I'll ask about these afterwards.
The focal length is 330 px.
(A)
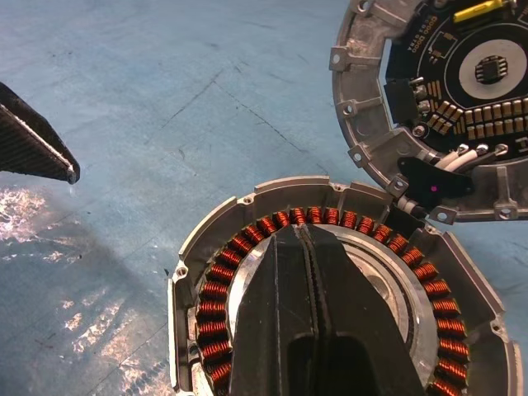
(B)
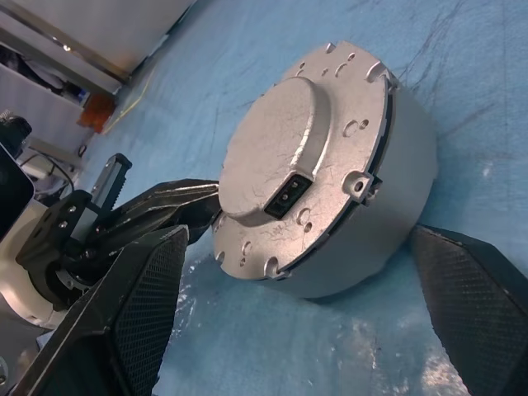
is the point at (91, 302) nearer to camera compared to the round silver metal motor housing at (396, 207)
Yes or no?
yes
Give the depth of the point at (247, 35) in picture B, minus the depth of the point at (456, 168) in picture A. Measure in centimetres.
22.7
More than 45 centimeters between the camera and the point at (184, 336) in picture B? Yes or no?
no
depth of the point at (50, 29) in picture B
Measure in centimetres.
75.3
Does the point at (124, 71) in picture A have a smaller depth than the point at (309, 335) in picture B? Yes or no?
no
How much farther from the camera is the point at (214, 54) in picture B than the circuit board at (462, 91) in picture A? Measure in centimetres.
29.4
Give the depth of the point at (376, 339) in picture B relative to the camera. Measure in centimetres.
10.5
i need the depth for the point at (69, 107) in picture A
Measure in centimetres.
19.2
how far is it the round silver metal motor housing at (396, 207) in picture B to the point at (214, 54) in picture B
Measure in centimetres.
36.2
